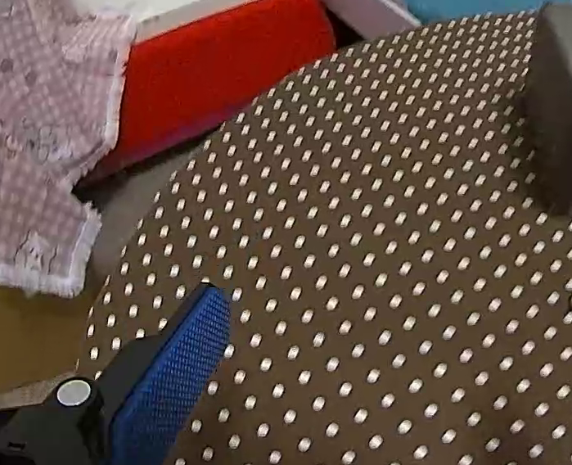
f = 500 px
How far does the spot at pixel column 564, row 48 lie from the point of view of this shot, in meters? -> Estimated at 0.187m.
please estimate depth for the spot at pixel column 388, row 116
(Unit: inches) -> The depth is 10.7in.
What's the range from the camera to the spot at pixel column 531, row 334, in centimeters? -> 18.3cm or so.
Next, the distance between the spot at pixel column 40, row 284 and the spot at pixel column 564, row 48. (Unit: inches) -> Estimated: 28.8in.
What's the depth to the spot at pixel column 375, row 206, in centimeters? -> Maybe 23.6cm.
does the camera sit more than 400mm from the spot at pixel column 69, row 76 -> Yes.
